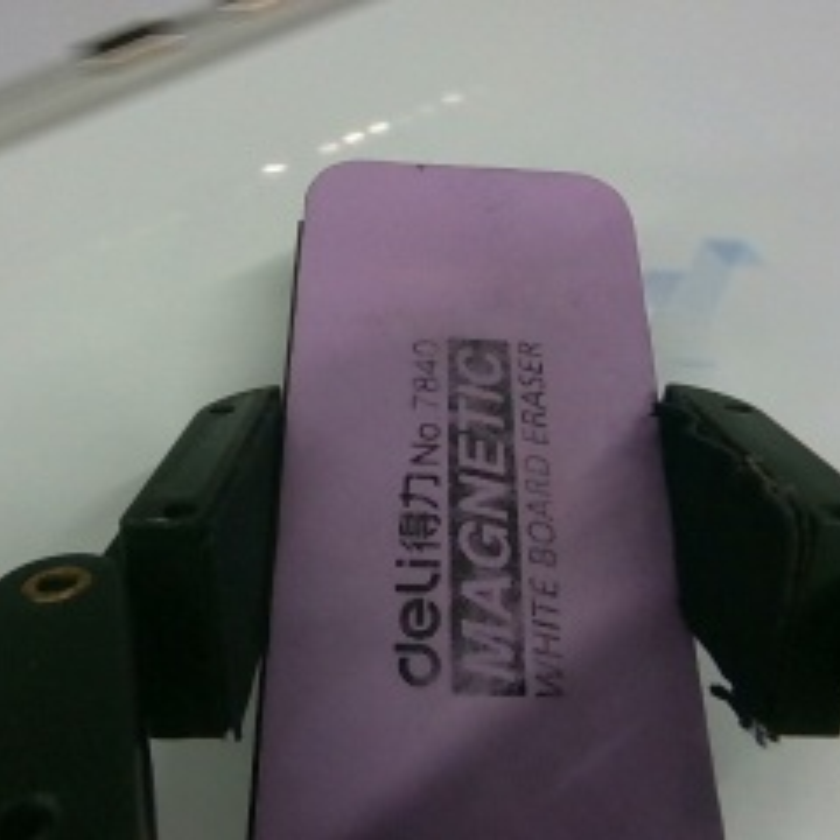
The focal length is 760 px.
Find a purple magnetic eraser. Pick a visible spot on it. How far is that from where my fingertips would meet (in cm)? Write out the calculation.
Where the fingertips would meet: pixel (468, 464), depth ~ 11.2 cm
Purple magnetic eraser: pixel (484, 708), depth ~ 7.5 cm
Ahead = object depth - fingertip depth = 7.5 - 11.2 = -3.7 cm
Right of the fingertips ~ -0.2 cm
Down from the fingertips ~ 2.2 cm
Distance = sqrt(ahead**2 + right**2 + down**2) = sqrt((-3.7)**2 + (-0.2)**2 + 2.2**2) = 4.3 cm
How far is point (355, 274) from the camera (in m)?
0.096
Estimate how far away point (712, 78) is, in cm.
16.6
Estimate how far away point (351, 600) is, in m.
0.079
